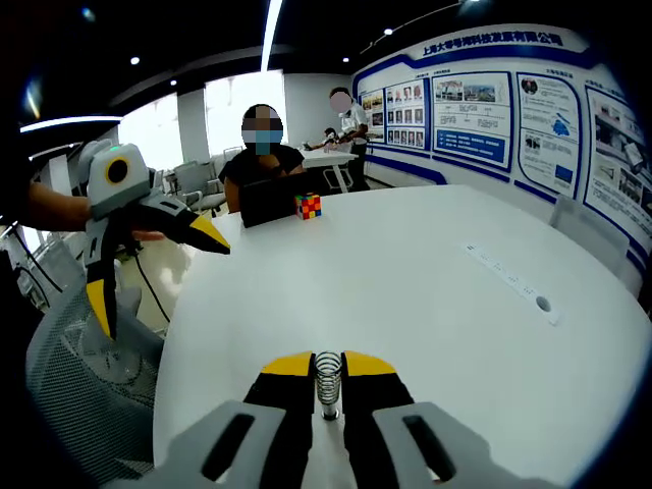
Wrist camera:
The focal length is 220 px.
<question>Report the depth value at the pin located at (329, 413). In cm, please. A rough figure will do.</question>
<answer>Approximately 15 cm.</answer>
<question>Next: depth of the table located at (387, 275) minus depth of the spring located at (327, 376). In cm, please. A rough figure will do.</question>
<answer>by 24 cm</answer>
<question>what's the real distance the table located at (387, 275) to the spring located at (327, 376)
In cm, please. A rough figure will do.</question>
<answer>The distance is about 26 cm.</answer>
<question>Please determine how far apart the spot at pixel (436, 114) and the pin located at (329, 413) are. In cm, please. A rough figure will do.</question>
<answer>Around 300 cm, point to point.</answer>
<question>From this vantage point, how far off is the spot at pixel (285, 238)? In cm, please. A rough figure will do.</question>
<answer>About 48 cm.</answer>
